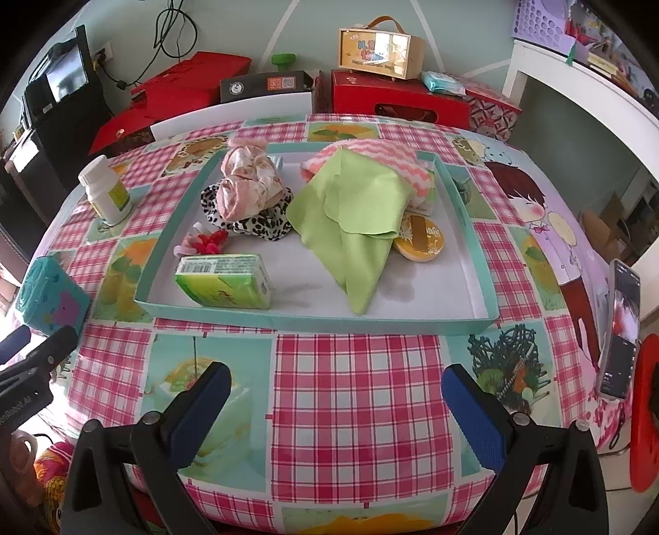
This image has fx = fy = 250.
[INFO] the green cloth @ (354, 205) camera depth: 197 millimetres
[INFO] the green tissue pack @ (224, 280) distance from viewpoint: 153 millimetres
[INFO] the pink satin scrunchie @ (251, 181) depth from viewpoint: 184 millimetres
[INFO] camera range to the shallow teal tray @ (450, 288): 199 millimetres
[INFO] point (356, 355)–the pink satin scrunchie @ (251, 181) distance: 157 millimetres
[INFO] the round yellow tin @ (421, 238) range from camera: 204 millimetres
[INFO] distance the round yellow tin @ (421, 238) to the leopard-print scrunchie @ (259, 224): 139 millimetres
